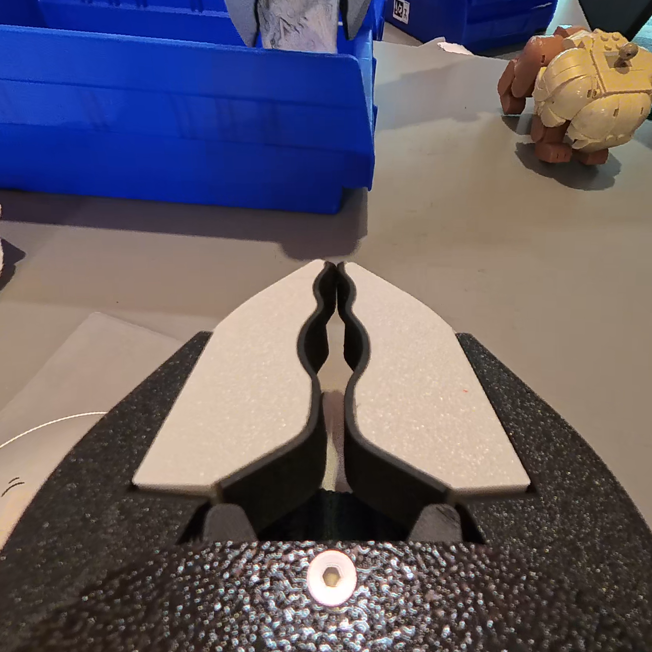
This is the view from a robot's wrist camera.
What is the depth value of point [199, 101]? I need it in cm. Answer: 20
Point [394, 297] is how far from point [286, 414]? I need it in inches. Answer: 2
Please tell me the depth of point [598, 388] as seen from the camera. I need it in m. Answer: 0.20
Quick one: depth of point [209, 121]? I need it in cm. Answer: 21
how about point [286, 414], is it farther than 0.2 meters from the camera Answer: Nope.
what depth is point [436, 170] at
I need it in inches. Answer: 12
